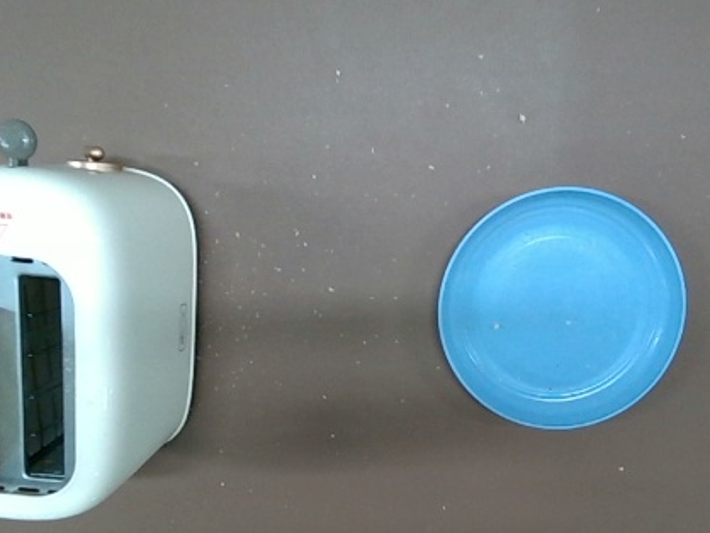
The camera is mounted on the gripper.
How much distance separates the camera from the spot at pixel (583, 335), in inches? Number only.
21
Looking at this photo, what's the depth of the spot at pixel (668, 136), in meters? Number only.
0.52
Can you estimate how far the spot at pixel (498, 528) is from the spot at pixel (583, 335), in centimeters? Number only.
19
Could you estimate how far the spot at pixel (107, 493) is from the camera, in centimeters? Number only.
43
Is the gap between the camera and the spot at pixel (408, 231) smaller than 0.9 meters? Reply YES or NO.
YES
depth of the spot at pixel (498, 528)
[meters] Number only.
0.57
